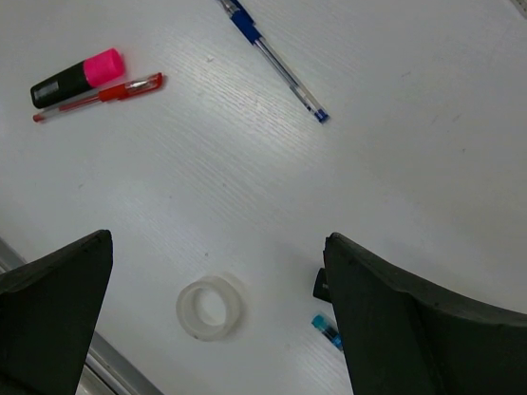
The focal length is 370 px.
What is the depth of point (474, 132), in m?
0.26
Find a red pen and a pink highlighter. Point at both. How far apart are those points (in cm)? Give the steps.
Red pen: pixel (141, 85), depth ≈ 33.1 cm
Pink highlighter: pixel (103, 66), depth ≈ 33.3 cm
Offset in the image plane ≈ 3.9 cm
Depth offset = 33.3 − 33.1 = 0.2 cm
Distance = √(offset in the image plane² + depth offset²) = √(3.9² + 0.2²) = 3.9 cm
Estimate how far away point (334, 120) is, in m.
0.29
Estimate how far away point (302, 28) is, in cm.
29.0
